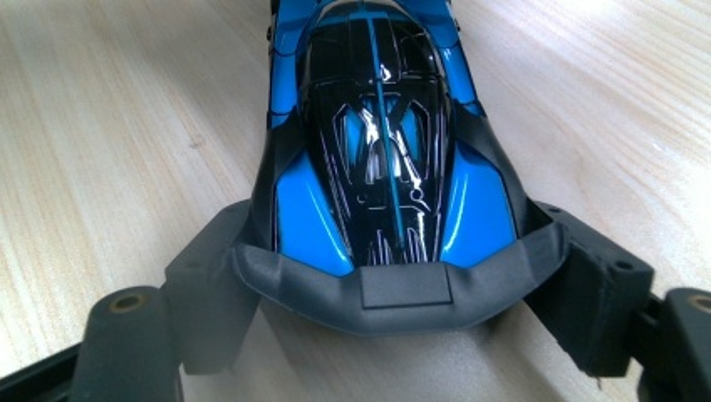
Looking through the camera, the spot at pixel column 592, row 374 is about 6.6 cm away.
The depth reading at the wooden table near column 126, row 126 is 13.6 cm.
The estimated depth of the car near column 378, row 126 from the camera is 7.9 cm.
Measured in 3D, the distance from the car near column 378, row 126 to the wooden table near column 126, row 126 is 10.8 cm.
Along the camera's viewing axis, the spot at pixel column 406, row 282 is 6.2 cm out.
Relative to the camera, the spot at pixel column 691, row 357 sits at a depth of 4.9 cm.
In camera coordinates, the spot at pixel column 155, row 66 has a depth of 15.3 cm.
